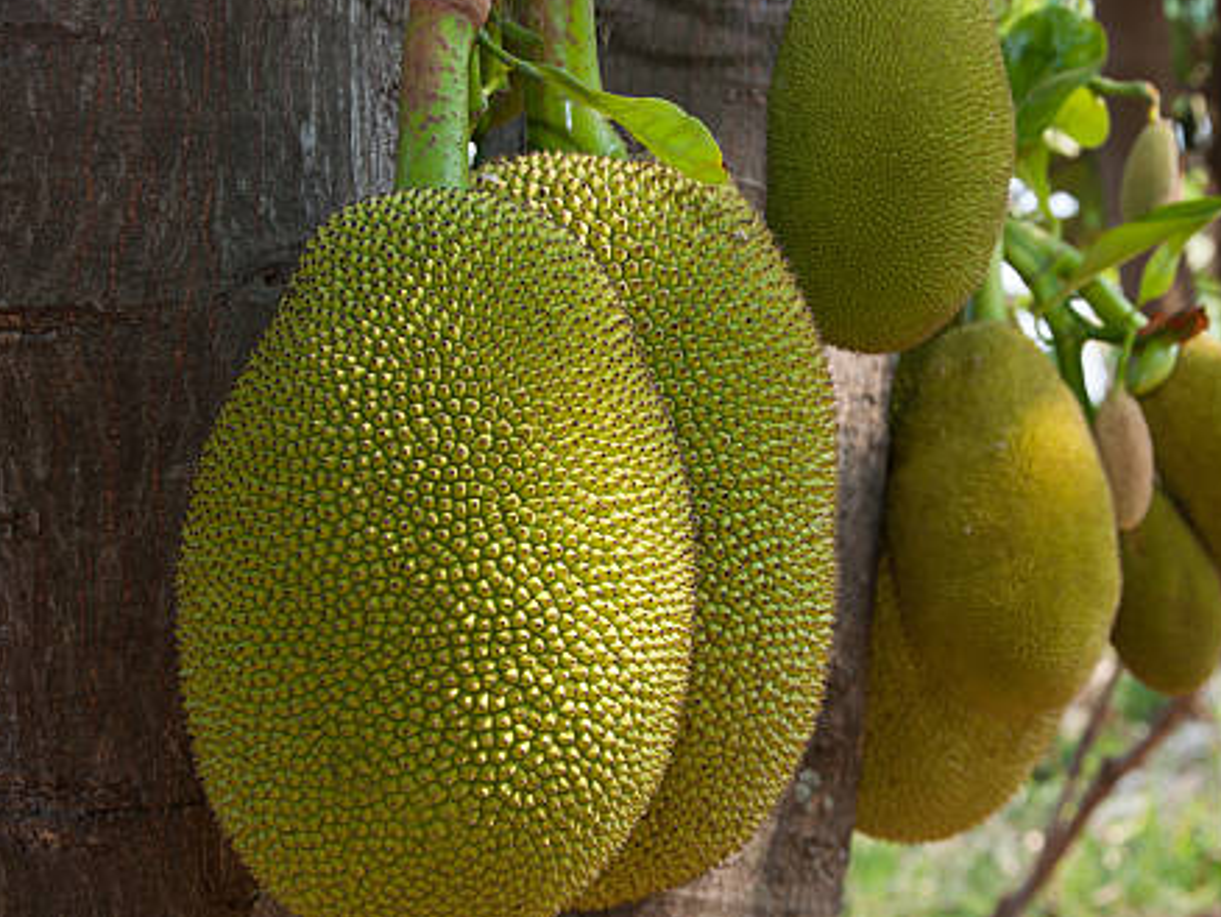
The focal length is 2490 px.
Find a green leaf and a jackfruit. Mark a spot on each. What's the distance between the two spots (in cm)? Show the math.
Green leaf: at (636, 118), depth: about 119.8 cm
Jackfruit: at (439, 581), depth: about 105.0 cm
Gap in the image plane: about 23.0 cm
Depth gap = 119.8 - 105.0 = 14.8 cm
Straight-line distance = sqrt(gap in the image plane^2 + depth gap^2) = sqrt(23.0^2 + 14.8^2) = 27.4 cm
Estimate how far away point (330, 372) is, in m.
1.079
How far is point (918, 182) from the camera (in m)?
1.366
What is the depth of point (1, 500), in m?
1.144
